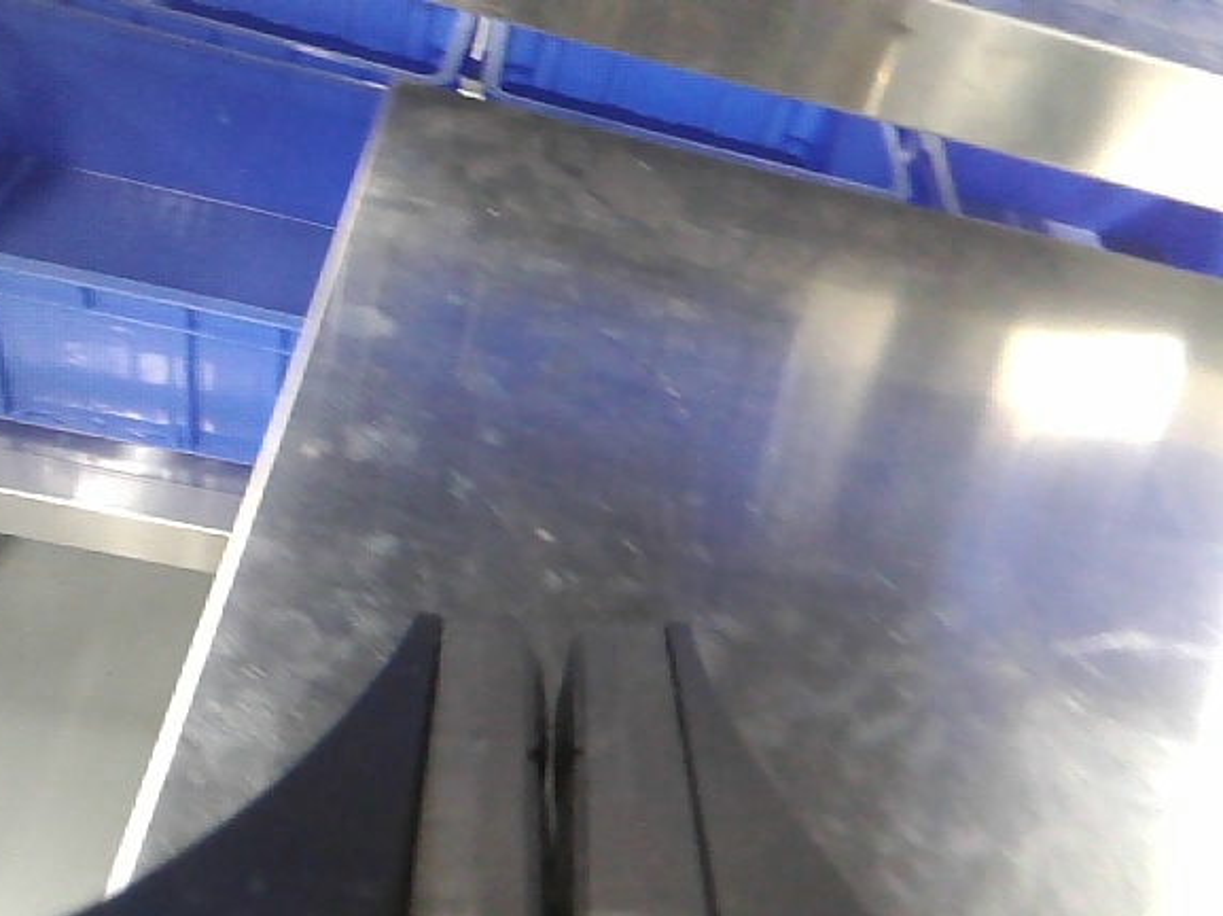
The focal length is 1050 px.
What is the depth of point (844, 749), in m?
0.32
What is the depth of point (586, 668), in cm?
10.5
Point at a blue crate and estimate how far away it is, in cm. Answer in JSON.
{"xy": [533, 68], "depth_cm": 107.8}
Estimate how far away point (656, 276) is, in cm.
44.7
